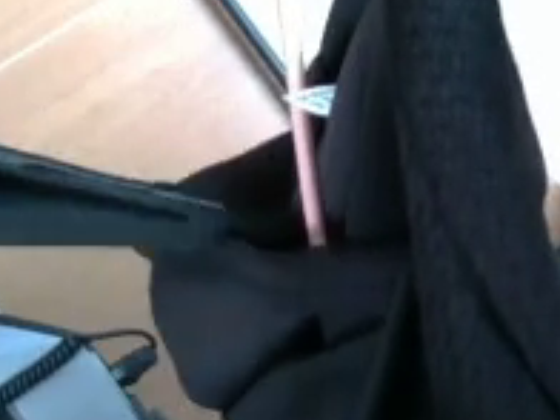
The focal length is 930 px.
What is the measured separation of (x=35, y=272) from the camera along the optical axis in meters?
1.274

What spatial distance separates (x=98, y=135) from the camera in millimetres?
1314

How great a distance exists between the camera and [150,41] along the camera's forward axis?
1340 mm

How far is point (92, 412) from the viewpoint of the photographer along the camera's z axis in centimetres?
99.4
